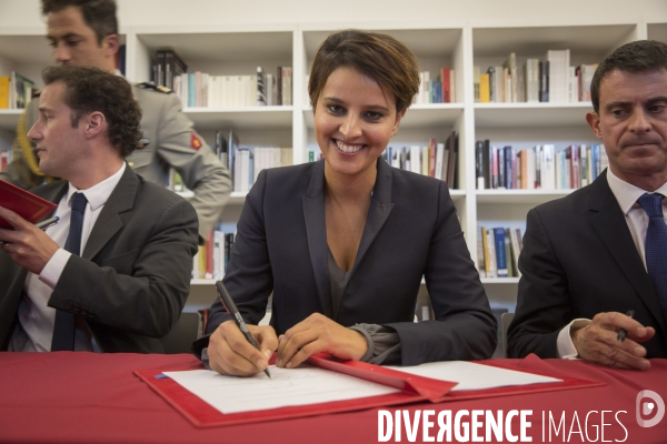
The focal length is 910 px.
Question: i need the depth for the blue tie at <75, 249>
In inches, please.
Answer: 61.7 inches from the camera.

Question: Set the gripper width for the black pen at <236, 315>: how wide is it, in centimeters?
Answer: It measures about 1.2 centimeters.

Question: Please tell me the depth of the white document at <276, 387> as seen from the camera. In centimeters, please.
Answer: I'd say 102.7 centimeters.

